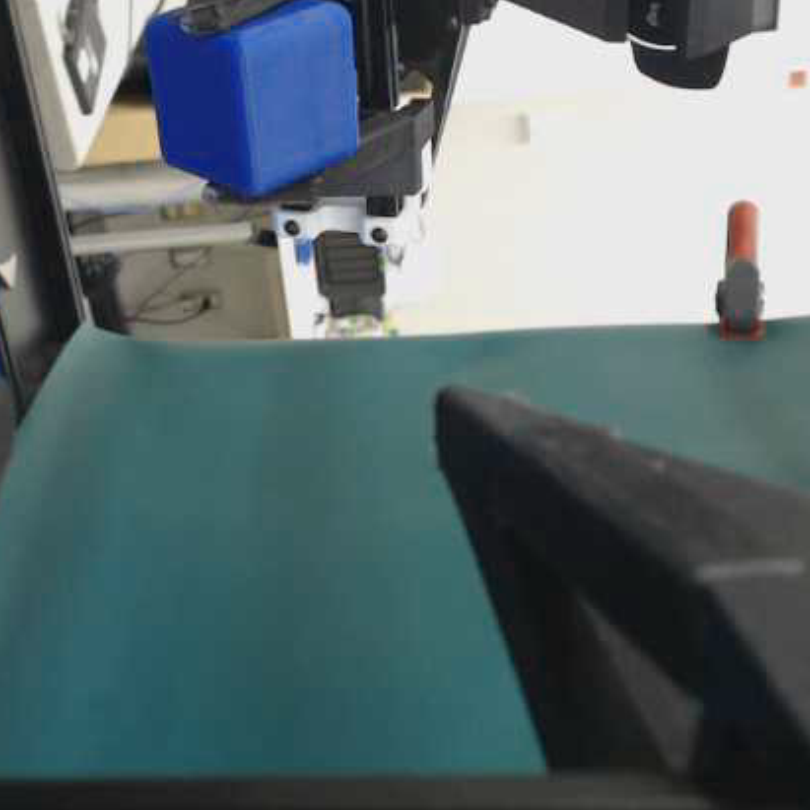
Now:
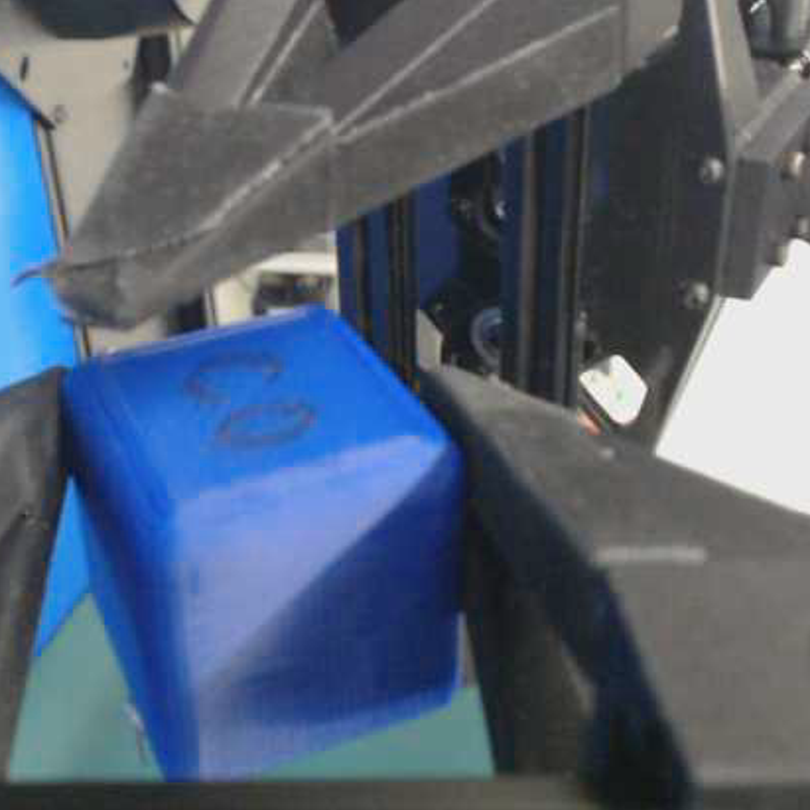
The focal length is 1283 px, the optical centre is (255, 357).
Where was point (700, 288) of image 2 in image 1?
[453, 20]
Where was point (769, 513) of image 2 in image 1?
on the gripper
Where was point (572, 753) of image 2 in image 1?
on the gripper
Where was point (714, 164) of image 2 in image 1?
out of view
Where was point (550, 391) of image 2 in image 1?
[385, 84]
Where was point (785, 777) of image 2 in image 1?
on the gripper
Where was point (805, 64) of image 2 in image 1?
out of view
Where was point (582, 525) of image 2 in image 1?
on the gripper
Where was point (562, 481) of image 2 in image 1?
on the gripper
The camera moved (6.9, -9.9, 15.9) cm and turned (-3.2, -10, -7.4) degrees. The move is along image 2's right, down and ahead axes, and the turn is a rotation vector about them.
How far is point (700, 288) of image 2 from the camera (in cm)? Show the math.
In image 1: (453, 20)
Lens distortion: small
With the camera's turn undone = (453, 20) rotated by (3.2, 10, 7.4) degrees = (746, -30)
Parallax in y = -30 - 288 = -318 px
Pixels from centre = -30 - 357 = -387 px
Depth = (focal length · move down - pixels from centre · move ahead) / parallax = (1283 · (-9.9) - (-387) · 15.9) / (-318) = (-12701.7 - (-6153.3)) / (-318) = -6548.4 / (-318) = 20.6 cm
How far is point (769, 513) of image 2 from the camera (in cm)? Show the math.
In image 1: it moves with the camera, so can't triangulate
Depth ≈ 10.1 cm
